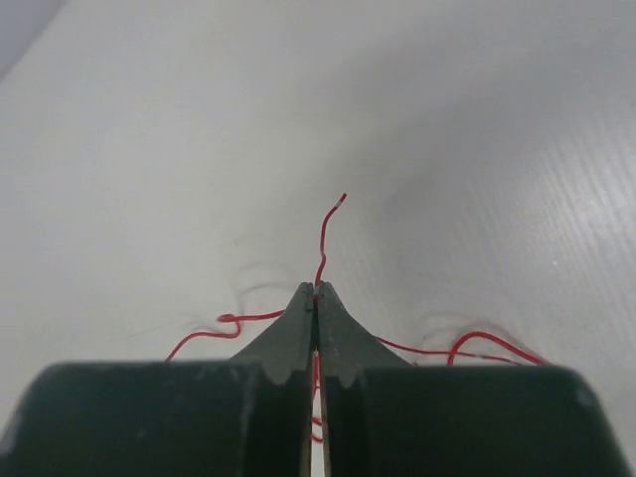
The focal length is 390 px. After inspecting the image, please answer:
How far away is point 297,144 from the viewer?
0.23 metres

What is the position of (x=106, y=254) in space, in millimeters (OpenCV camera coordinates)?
(-179, 9, 325)

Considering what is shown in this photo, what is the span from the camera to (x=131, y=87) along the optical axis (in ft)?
0.90

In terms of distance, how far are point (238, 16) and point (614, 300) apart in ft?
0.80

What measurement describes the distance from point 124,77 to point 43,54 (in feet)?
0.31

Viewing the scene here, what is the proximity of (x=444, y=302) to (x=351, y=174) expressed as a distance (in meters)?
0.09

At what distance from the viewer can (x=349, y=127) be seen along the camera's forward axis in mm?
209

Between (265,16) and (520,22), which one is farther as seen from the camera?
(265,16)

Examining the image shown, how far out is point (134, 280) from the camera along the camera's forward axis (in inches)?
12.49

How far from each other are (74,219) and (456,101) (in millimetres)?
322

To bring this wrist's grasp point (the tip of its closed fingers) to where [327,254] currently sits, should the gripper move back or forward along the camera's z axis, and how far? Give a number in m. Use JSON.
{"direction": "forward", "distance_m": 0.082}

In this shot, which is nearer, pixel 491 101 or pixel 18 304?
pixel 491 101

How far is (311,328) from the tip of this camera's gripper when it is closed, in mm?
51

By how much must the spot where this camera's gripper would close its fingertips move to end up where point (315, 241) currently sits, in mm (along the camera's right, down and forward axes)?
(-1, -19, 84)

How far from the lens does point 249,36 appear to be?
22.4cm

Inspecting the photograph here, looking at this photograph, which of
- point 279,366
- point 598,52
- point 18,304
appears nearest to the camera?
point 279,366

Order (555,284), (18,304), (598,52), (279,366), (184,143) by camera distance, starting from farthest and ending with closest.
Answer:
(18,304) → (184,143) → (555,284) → (598,52) → (279,366)

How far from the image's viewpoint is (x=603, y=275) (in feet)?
0.56

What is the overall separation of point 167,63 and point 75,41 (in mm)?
95

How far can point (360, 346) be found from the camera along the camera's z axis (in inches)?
3.33

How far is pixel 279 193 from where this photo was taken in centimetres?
23.7

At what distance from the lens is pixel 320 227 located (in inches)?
9.04

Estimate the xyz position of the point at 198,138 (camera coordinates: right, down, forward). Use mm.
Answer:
(-80, -70, 256)

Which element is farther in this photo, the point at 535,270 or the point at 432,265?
the point at 432,265

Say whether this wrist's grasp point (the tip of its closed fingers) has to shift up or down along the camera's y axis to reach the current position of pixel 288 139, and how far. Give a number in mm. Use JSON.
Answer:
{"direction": "up", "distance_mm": 79}

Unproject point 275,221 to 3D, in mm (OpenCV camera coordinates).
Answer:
(-27, -14, 243)

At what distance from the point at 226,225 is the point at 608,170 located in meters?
0.21
